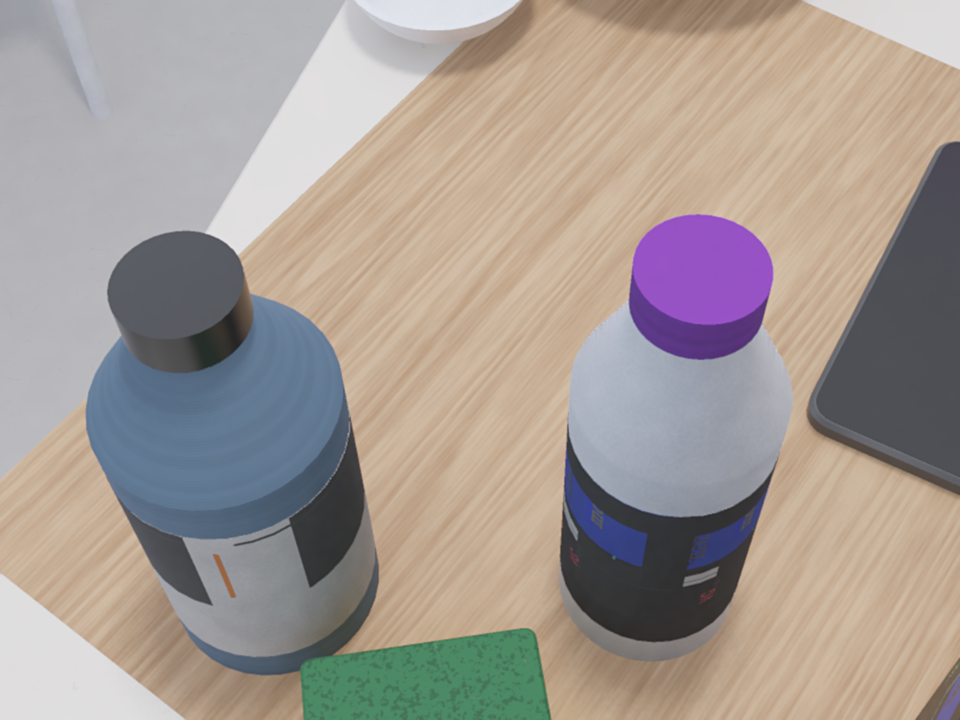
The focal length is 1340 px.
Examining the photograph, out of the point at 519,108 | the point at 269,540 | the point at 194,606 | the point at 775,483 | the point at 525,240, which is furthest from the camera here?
the point at 519,108

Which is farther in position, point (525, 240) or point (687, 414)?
point (525, 240)

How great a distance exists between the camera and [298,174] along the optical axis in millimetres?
514

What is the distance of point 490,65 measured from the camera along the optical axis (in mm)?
544

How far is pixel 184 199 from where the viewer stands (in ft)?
5.735

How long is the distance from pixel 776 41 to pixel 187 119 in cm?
139.7

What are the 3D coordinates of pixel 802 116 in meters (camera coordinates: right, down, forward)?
(0.126, -0.095, 0.524)

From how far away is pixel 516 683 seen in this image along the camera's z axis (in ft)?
1.203

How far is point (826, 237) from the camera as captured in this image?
0.490 meters

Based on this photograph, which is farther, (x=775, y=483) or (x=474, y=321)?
(x=474, y=321)

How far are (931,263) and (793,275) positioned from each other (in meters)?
0.047

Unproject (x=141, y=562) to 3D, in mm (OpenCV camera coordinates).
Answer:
(-107, 64, 423)

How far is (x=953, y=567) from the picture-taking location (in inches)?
16.35

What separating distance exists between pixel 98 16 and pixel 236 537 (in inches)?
70.15

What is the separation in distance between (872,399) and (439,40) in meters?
0.221

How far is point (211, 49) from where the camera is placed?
190.6 cm

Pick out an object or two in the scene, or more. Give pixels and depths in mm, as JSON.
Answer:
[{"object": "bottle", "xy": [672, 442], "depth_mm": 305}]

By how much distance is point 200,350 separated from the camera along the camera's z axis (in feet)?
0.956
